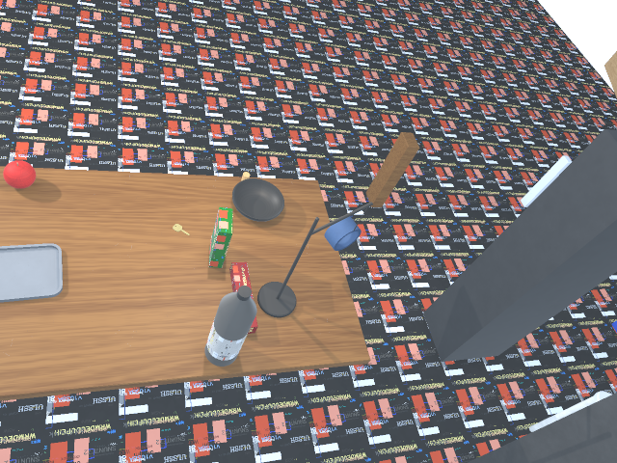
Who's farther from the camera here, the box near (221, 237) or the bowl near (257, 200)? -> the bowl
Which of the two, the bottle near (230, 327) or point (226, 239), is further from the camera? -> point (226, 239)
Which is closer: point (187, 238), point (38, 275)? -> point (38, 275)
